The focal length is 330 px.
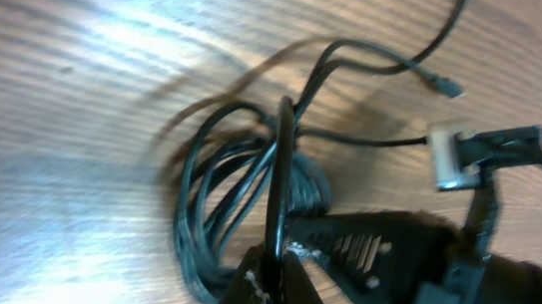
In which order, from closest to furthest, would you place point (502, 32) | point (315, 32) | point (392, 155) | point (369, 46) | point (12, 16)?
point (12, 16) → point (315, 32) → point (369, 46) → point (392, 155) → point (502, 32)

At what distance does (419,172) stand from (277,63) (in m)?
0.195

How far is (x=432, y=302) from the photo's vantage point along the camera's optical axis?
0.157 metres

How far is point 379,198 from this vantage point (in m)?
0.284

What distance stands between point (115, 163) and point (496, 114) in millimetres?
371

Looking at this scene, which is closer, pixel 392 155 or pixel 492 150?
pixel 492 150

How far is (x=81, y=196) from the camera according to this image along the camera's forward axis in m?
0.155

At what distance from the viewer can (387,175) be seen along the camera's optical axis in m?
0.278

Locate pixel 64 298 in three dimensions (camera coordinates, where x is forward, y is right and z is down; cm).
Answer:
(16.8, -10.7, 7.6)

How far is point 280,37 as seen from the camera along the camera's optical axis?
17.9 cm

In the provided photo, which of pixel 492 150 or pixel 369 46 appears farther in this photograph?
pixel 369 46

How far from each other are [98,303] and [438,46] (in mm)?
291

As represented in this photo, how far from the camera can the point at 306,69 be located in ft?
0.640

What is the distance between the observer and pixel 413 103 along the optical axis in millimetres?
261

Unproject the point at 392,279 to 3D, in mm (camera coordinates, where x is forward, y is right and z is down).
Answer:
(178, 67, 71)

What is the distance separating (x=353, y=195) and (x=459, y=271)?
118 mm

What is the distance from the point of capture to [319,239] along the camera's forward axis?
0.200 m

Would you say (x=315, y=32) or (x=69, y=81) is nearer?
(x=69, y=81)

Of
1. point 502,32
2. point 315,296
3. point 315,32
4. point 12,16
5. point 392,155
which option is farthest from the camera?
point 502,32

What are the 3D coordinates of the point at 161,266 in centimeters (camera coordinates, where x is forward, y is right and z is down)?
(19.2, -6.5, 6.8)

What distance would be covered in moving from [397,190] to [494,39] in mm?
165

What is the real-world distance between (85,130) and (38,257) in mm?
66

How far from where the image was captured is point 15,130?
0.434 feet
